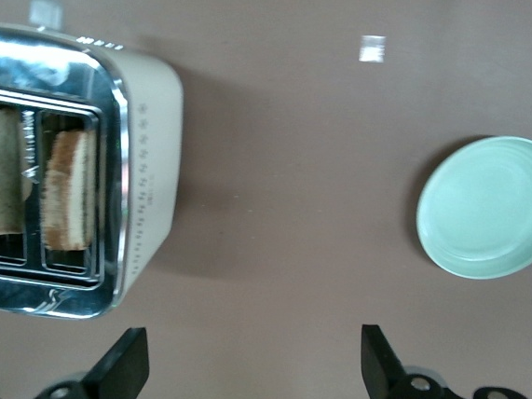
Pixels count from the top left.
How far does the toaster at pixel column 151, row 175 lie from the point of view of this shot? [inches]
13.7 in

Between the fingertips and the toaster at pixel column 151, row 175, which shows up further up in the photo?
the toaster at pixel column 151, row 175

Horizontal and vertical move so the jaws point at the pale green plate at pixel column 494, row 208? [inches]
right by 11.8 in; up by 0.8 in

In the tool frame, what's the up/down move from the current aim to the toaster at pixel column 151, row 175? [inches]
up by 2.6 in

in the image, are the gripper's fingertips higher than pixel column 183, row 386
yes

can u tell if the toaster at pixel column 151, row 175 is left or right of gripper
left

